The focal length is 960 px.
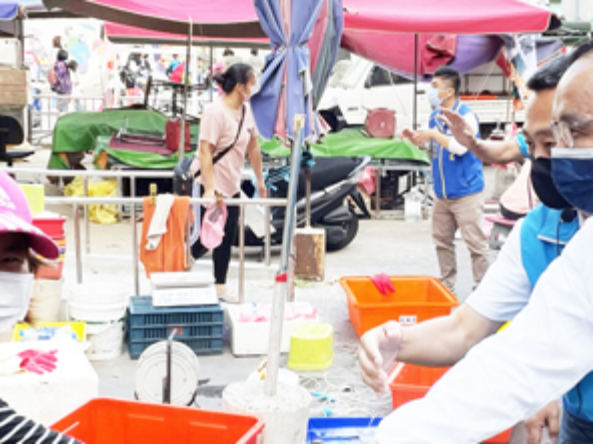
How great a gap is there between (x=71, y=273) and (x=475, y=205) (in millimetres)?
3925

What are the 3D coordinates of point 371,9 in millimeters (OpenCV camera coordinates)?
(842, -2361, 10635)

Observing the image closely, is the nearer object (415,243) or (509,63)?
(415,243)

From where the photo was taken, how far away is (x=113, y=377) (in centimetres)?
692

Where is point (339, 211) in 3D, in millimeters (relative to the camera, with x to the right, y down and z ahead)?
(509, -127, 11110)

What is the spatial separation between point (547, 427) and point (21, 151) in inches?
539

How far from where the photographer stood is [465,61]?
47.8 feet

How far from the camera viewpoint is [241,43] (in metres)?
14.1

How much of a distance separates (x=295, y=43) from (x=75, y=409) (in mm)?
2650

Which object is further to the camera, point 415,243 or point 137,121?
point 137,121

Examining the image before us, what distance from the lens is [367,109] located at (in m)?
16.5

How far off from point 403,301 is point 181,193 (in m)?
2.91

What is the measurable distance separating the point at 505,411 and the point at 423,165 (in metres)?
11.2

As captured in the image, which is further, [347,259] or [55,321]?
[347,259]

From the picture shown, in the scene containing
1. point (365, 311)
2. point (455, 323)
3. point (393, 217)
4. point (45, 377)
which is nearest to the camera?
point (455, 323)

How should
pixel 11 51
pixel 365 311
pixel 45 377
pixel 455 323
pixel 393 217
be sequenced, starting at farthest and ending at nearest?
pixel 11 51
pixel 393 217
pixel 365 311
pixel 45 377
pixel 455 323

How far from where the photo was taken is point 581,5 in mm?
16746

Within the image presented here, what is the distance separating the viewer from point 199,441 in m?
4.71

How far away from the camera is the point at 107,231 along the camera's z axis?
12264 mm

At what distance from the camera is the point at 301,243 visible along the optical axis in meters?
9.45

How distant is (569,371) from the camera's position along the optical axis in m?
2.30

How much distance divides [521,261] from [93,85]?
25.5 meters

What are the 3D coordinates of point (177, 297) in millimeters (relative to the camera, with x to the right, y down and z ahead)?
(-887, 572, 7425)
